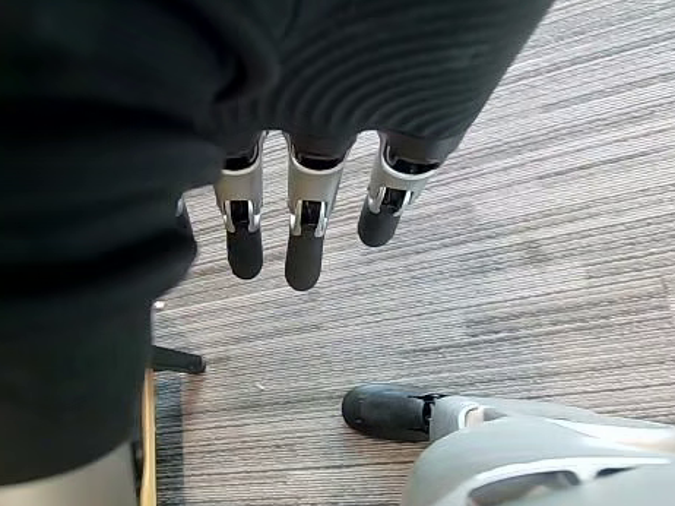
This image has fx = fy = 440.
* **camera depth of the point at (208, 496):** 555 mm
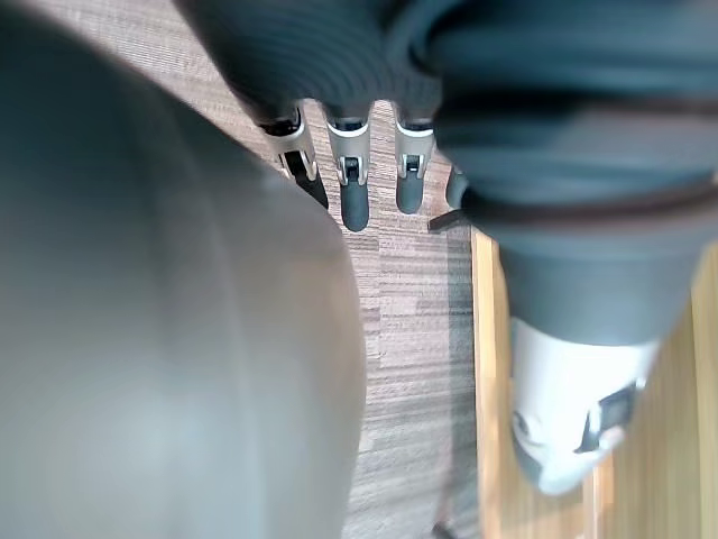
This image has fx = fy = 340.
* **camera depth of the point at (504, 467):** 505 mm
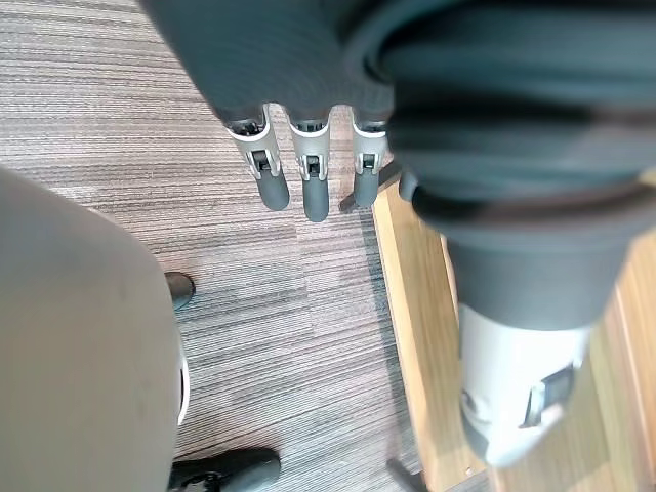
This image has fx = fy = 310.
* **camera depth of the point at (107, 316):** 143 mm
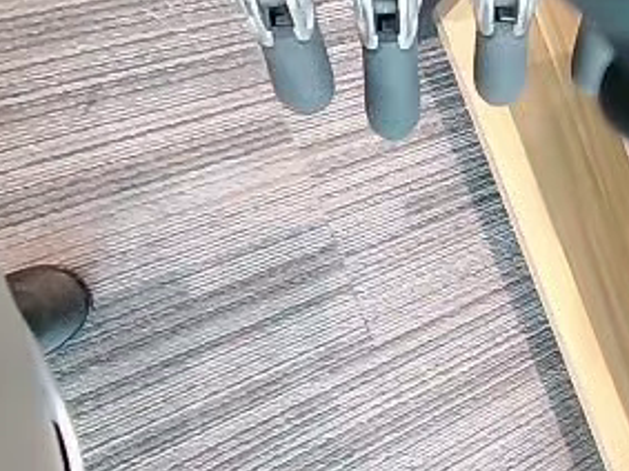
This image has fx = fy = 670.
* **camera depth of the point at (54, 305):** 515 mm
